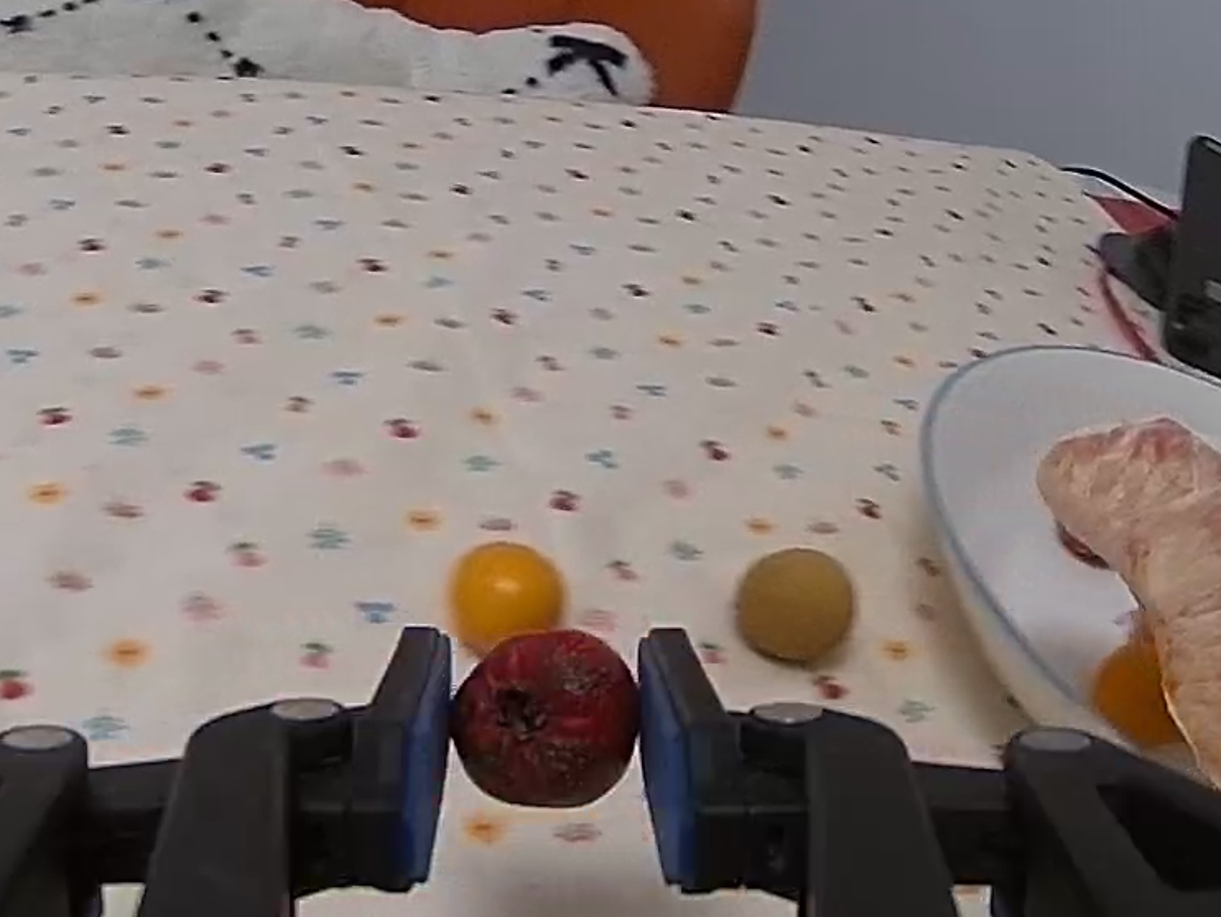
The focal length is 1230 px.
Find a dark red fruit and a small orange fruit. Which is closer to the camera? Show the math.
Dark red fruit: at (548, 705), depth ≈ 13.4 cm
Small orange fruit: at (502, 586), depth ≈ 25.0 cm
Depths: 13.4 < 25.0
Closer: dark red fruit
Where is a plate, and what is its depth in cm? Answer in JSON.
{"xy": [1016, 407], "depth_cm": 33.8}
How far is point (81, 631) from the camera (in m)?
0.234
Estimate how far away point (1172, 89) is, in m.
1.095
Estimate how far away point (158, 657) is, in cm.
23.4
